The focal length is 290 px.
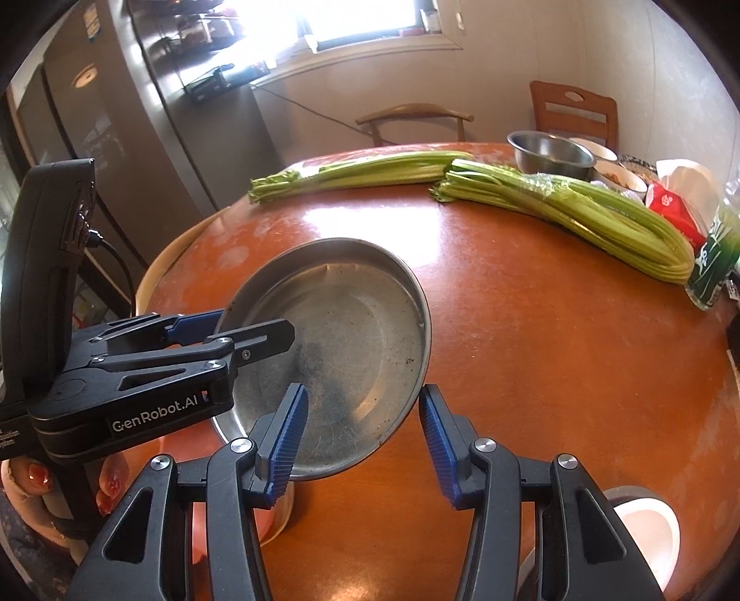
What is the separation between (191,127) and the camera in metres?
0.625

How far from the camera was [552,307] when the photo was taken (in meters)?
0.243

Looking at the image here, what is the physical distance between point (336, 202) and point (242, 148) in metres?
0.788

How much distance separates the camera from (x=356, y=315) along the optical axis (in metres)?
0.153

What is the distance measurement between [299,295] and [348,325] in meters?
0.041

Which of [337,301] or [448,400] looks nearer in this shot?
[337,301]

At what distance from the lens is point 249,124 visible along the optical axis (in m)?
0.924

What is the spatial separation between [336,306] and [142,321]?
133 mm

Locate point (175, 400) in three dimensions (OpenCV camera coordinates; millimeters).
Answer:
(-63, 28, 77)

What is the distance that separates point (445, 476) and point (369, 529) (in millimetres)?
141

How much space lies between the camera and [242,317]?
0.174m

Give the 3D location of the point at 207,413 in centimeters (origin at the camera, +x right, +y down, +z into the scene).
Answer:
(-5.7, 3.5, 8.8)

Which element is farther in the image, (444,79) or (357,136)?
(357,136)

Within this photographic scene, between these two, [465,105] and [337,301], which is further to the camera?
[465,105]

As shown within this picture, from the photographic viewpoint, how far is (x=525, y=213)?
1.091ft

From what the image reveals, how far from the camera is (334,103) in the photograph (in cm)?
98.4

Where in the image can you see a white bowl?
(648,527)

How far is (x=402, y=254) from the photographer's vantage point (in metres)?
0.331
